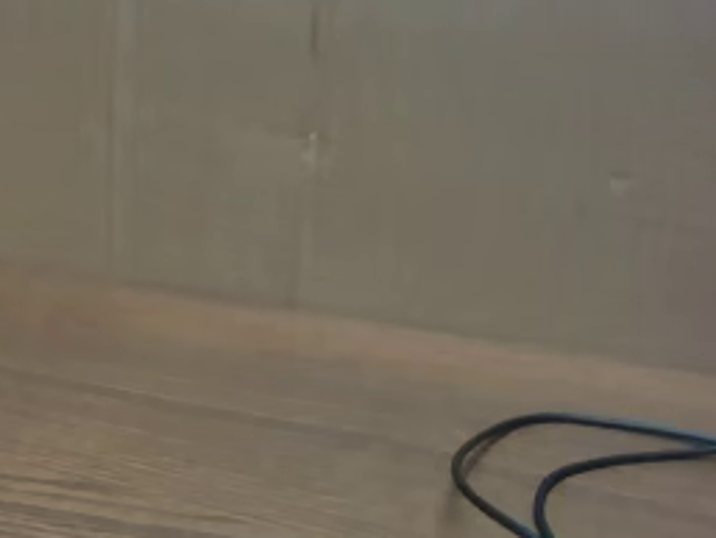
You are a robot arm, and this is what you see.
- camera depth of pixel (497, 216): 618 millimetres
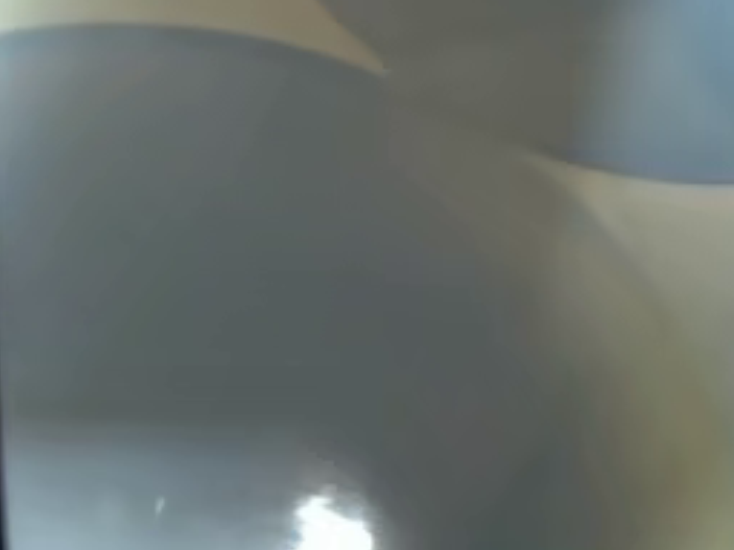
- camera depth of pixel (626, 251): 75 millimetres
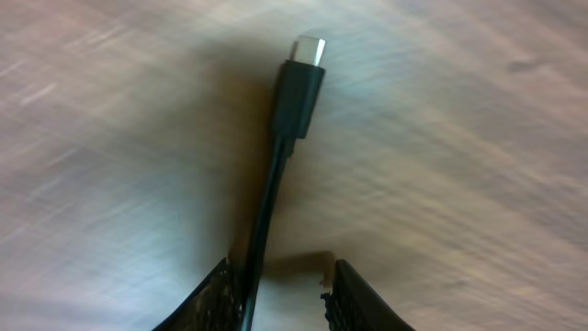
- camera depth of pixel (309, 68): 84 millimetres
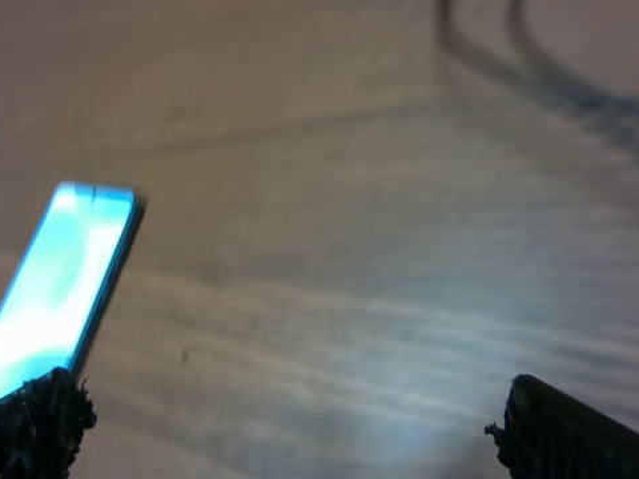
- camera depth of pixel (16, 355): 244 millimetres
